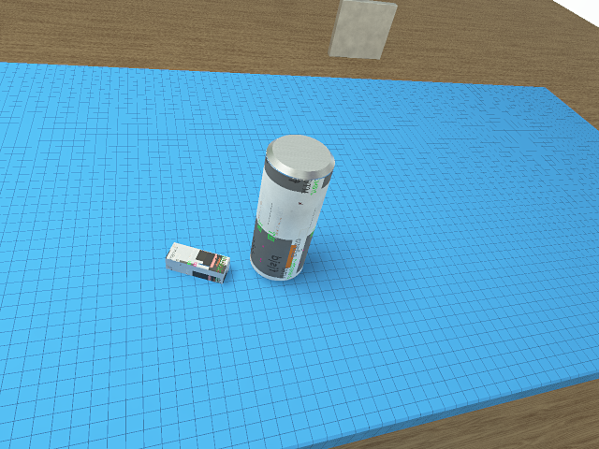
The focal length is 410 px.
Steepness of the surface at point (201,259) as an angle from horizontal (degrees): 0
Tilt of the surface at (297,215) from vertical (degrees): 0
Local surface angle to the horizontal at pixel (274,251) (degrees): 90
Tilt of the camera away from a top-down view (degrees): 45
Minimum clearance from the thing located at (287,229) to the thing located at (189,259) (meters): 0.020
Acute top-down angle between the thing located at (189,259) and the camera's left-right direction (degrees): 11
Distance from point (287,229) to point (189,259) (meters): 0.099
